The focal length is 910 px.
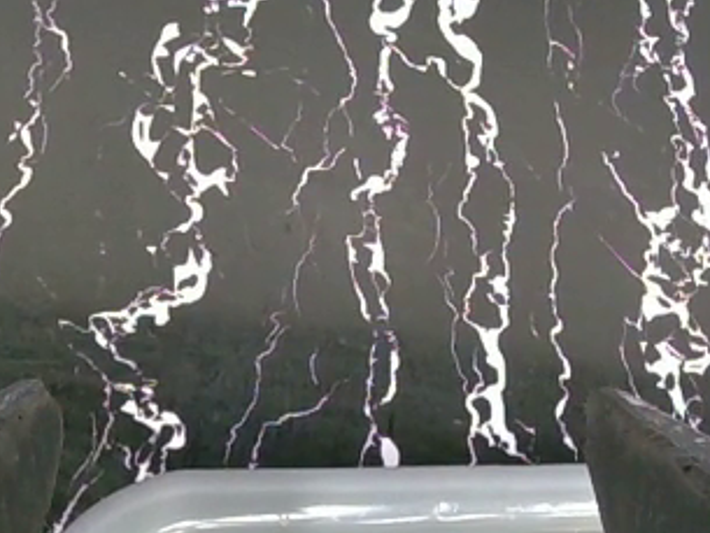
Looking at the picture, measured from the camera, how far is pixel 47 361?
0.393 metres

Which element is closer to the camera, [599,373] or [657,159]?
[599,373]

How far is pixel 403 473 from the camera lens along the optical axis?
0.268 metres

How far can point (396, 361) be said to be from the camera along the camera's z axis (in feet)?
1.425

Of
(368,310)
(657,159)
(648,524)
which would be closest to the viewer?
(648,524)

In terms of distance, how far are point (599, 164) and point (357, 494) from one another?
1.001 ft

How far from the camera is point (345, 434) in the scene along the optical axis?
1.364 ft

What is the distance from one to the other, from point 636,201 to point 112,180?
279 millimetres

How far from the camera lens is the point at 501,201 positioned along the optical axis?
48.1 cm

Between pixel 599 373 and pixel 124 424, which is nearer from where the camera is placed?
pixel 124 424

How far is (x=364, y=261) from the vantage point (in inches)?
17.64

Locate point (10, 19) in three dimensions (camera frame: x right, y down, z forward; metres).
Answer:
(-0.169, -0.121, 0.444)

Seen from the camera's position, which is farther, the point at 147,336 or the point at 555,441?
the point at 555,441

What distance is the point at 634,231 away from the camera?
1.626 feet

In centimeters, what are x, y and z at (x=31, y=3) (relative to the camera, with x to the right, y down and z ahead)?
(-16.1, -13.0, 45.0)

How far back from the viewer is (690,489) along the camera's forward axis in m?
0.109

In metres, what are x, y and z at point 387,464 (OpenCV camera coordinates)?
(0.015, 0.091, 0.416)

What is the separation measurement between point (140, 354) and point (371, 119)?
172 millimetres

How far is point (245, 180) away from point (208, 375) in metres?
0.100

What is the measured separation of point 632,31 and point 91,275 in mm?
344

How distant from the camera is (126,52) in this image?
0.454m

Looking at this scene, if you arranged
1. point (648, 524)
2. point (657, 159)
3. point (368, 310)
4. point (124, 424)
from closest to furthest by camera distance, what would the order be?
point (648, 524) → point (124, 424) → point (368, 310) → point (657, 159)

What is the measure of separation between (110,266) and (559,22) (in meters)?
0.295
